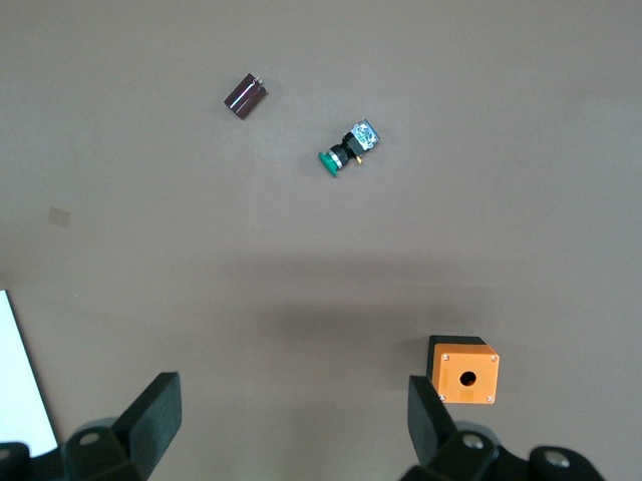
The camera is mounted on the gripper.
The distance between the lens and pixel (x=215, y=154) is 21.1 in.
Weighing pixel (x=172, y=417) against pixel (x=329, y=51) for camera distance, the nearer is pixel (x=172, y=417).
Judging by eye, pixel (x=580, y=403) is 23.0 in from the camera.
